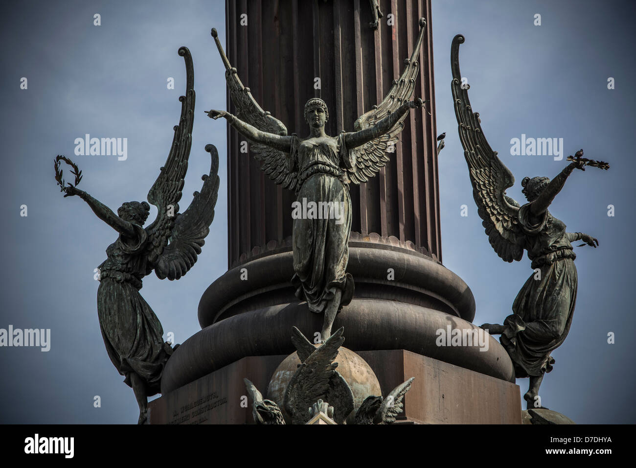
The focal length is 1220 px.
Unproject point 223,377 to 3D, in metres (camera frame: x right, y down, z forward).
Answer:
(-1.32, 2.01, 17.12)

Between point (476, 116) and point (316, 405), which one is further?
point (476, 116)

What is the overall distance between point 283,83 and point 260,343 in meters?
4.50

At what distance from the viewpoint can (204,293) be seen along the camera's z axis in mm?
19250

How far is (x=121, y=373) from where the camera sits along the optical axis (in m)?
19.8

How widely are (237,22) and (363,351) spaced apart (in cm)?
653

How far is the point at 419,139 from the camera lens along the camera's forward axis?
1975 centimetres

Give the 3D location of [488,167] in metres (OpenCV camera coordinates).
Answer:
(2.88, -1.12, 20.53)

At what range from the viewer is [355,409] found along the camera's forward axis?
15.5 metres

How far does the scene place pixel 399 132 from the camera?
61.5ft

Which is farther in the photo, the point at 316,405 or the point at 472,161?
the point at 472,161

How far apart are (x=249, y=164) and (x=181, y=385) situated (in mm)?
3726

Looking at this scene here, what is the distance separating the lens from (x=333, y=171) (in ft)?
56.3

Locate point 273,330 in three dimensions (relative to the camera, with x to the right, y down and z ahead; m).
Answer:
(-0.63, 1.36, 17.16)

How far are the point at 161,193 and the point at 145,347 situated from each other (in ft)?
8.97

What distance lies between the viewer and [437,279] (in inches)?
719

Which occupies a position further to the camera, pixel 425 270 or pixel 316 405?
pixel 425 270

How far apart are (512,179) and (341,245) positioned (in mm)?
4604

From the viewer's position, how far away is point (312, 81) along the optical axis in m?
19.2

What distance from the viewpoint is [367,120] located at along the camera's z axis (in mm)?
18016

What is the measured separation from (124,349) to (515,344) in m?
6.25
